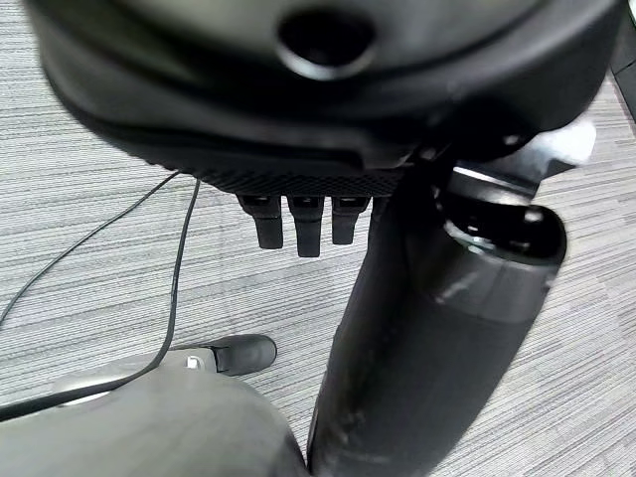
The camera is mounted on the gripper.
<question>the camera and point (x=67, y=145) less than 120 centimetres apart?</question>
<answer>yes</answer>
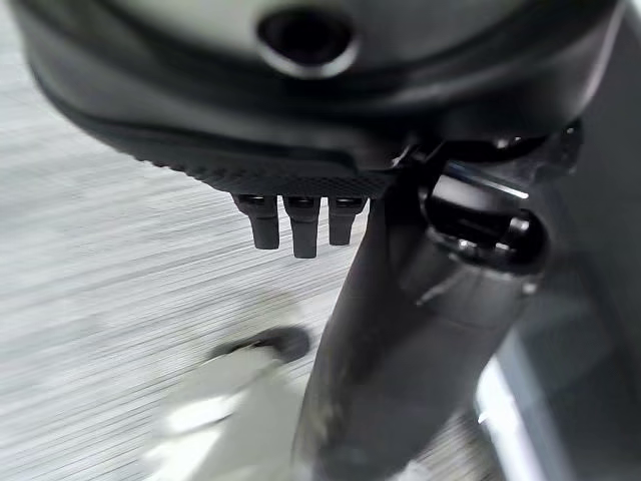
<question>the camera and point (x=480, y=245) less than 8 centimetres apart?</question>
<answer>yes</answer>
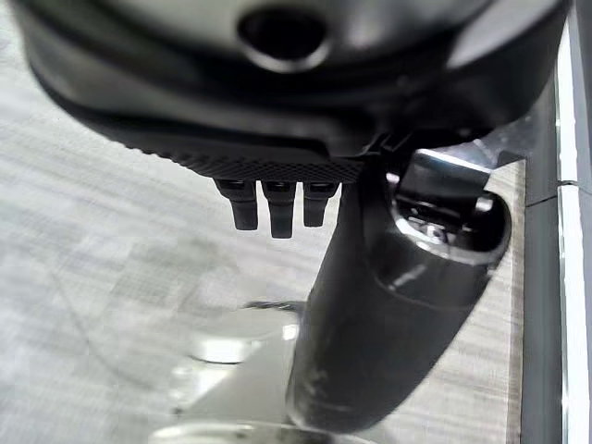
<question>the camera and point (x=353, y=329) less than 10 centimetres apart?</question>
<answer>yes</answer>
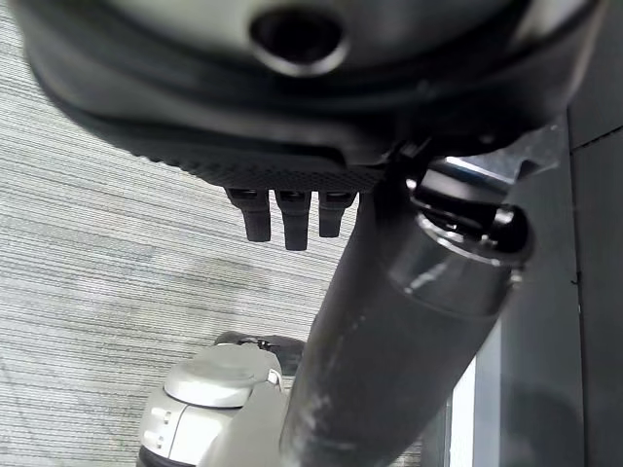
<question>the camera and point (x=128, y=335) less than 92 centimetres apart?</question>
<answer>yes</answer>
